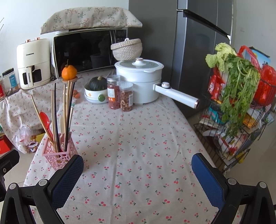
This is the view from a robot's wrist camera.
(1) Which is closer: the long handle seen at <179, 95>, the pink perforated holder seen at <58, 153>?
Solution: The pink perforated holder
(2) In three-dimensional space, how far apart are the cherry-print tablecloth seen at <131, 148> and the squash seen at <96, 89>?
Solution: 34.6 cm
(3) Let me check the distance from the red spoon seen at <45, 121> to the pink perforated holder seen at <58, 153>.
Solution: 10.6 cm
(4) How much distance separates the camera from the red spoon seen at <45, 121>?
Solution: 27.4 cm
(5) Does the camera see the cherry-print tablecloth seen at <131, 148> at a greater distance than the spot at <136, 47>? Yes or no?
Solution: No
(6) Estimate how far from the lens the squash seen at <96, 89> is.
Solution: 58.5 cm
